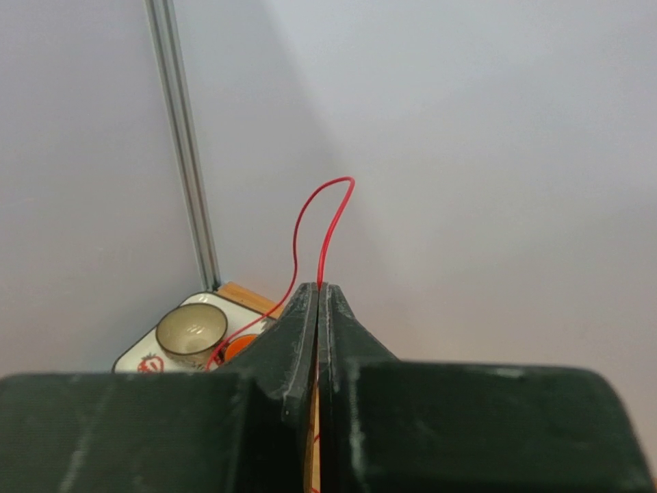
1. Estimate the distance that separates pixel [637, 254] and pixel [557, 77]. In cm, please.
Best guess: 22.5 centimeters.
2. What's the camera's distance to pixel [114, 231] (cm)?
Estimated at 76.8 centimeters.
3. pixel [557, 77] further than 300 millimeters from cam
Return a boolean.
True
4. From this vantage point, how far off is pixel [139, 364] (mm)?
Roughly 809 millimeters from the viewpoint.
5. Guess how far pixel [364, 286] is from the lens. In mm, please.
786 millimeters.
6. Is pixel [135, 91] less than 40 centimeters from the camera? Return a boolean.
False
